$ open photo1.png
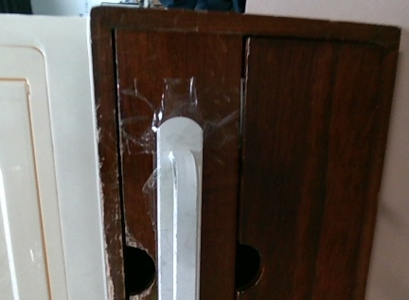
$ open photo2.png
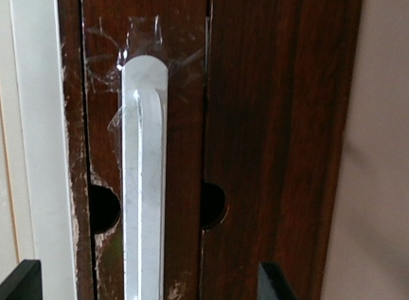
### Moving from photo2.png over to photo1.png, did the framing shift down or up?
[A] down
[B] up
B

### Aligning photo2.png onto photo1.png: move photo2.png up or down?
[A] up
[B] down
B

